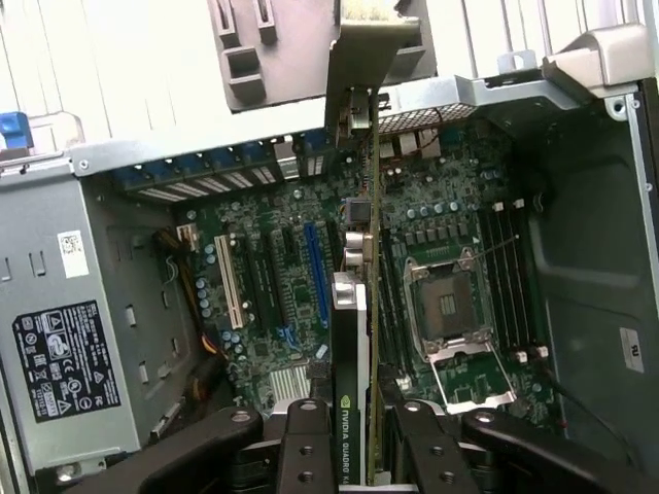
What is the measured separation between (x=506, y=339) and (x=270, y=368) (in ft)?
0.75

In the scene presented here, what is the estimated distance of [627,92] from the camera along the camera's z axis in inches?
9.40

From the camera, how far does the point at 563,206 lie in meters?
0.34

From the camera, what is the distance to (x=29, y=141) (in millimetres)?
235

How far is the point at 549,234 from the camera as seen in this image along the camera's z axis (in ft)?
1.20

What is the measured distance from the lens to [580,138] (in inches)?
11.71

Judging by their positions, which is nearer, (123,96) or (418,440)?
(418,440)

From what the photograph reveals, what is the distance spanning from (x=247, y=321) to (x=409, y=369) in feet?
0.53

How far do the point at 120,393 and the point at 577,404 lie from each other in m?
0.38

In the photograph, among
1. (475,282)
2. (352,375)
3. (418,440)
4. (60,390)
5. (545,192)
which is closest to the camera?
(418,440)

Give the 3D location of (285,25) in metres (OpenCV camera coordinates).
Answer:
(-0.041, -0.220, 0.389)

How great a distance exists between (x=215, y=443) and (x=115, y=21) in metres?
0.44

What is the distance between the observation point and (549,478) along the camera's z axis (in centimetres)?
8.4

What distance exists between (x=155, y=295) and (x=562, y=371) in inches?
14.54

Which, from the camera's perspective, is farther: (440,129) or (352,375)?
(440,129)

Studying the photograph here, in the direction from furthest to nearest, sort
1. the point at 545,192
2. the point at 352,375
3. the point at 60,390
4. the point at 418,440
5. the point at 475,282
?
the point at 475,282
the point at 545,192
the point at 60,390
the point at 352,375
the point at 418,440

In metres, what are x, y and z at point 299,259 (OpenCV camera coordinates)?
(-0.028, 0.007, 0.383)

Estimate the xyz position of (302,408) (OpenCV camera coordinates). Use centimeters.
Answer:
(-0.7, 4.2, 10.8)

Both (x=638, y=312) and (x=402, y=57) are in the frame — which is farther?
(x=402, y=57)

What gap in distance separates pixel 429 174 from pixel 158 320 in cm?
27.0

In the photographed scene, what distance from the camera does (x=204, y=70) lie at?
394 mm

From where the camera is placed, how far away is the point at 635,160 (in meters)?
0.24

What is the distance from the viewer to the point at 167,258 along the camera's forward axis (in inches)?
13.09
